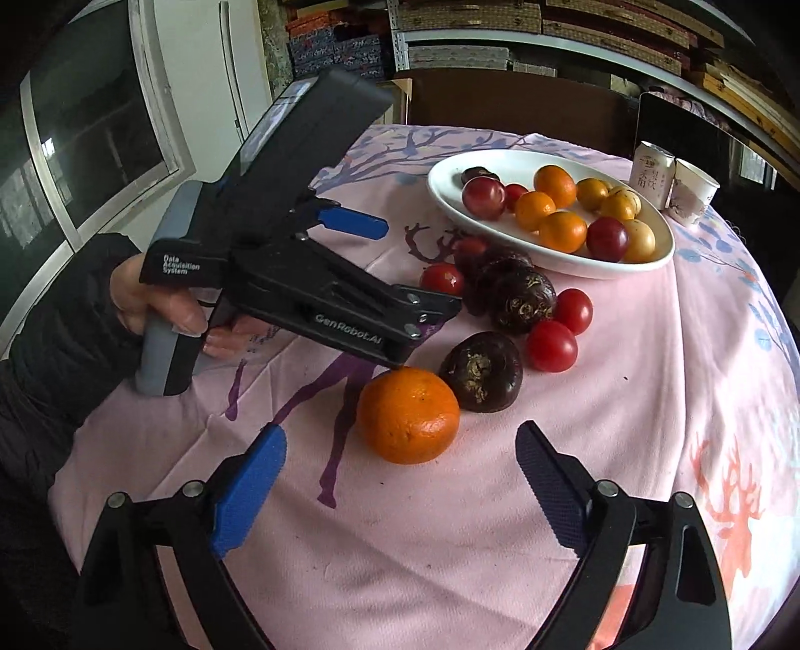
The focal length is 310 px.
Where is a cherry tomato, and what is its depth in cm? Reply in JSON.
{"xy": [573, 312], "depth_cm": 16.6}
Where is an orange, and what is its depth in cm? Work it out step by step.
Location: (406, 414)
Edges: (364, 438), (453, 393)
Size in pixels = sqrt((453 - 364)**2 + (438 - 393)**2) = 100 px
Actual size ~ 4.3 cm
Distance from the camera = focal length * actual size / size in pixels = 310 * 4.3 / 100 = 13.3 cm
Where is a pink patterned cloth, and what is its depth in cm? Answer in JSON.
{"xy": [437, 560], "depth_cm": 10.7}
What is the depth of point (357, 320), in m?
0.122
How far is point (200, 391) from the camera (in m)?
0.178
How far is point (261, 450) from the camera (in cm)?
8.9
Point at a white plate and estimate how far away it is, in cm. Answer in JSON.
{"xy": [512, 165], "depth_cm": 32.9}
